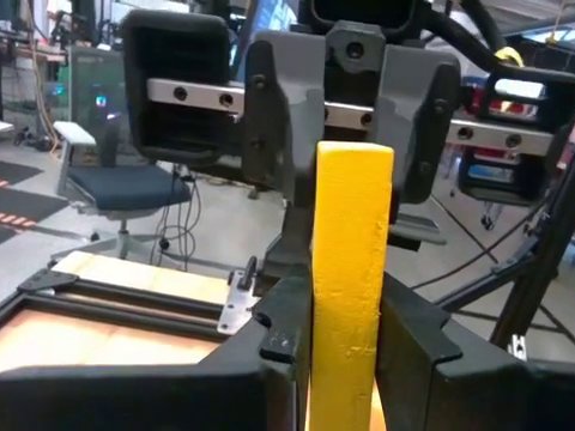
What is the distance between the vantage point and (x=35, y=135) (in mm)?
4064

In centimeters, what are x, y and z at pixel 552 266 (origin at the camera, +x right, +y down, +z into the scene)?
(37.9, 7.3, 52.9)

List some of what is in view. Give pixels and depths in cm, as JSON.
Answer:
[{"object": "yellow block", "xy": [350, 240], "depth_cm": 8.7}]

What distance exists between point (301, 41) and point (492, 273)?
0.531 m

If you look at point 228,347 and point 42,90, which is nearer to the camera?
point 228,347

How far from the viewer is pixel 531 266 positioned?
53.4 cm

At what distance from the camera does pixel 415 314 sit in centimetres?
7.3

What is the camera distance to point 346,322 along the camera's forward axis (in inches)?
3.55

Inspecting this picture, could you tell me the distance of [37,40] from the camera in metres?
3.865

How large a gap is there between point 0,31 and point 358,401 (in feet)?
15.557

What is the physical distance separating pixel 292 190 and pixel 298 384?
65mm

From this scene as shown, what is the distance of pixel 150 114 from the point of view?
17.2 cm

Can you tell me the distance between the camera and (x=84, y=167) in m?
2.114

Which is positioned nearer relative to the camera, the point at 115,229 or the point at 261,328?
the point at 261,328

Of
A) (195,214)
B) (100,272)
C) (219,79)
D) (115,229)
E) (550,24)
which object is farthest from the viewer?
(550,24)

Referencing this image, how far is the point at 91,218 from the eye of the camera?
2823 millimetres

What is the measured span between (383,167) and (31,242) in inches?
109.01

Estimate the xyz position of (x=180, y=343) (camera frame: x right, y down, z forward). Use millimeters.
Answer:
(-157, 189, 579)
